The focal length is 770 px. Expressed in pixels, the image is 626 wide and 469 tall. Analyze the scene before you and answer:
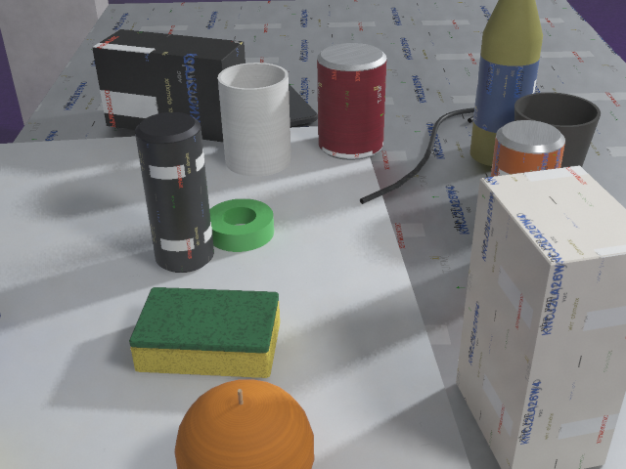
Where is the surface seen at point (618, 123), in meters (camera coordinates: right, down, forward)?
(0.366, -0.133, 0.921)

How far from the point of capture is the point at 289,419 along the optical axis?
1.456ft

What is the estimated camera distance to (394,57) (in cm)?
111.5

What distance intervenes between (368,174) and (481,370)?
13.93 inches

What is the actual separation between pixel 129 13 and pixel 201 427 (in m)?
1.03

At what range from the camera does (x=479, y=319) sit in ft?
1.64

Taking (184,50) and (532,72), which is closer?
(532,72)

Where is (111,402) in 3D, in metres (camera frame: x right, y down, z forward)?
(-0.145, 0.120, 0.552)

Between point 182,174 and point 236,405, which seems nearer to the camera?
point 236,405

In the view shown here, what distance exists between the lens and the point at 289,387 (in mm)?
561

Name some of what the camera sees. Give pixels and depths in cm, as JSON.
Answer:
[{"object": "can", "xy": [175, 191], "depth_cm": 63.0}, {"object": "mug", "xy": [255, 118], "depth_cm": 78.7}]

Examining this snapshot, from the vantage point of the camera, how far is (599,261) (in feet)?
1.31

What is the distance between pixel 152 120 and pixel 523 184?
315 millimetres

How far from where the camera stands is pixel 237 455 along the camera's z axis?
0.42 metres

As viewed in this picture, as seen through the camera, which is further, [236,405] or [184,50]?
[184,50]

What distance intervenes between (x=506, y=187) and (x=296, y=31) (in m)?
0.82

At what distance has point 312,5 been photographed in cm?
132.7

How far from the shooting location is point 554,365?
1.433ft
